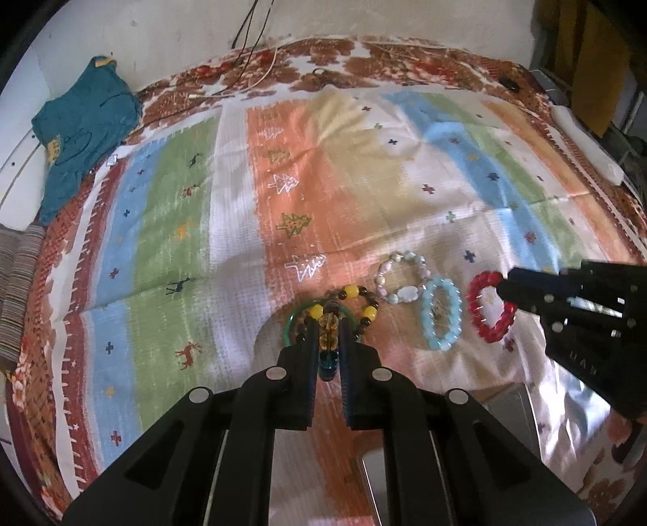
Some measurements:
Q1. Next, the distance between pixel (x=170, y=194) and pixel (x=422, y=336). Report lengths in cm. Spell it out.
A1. Forty centimetres.

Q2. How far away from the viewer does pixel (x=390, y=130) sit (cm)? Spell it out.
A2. Thirty-nine centimetres.

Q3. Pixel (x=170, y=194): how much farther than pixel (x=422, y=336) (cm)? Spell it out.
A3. Nine centimetres.

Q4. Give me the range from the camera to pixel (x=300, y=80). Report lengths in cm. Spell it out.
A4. Fifty-one centimetres.

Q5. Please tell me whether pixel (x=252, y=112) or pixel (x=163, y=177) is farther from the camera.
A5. Pixel (x=252, y=112).

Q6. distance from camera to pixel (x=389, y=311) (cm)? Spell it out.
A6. Twenty-four centimetres.

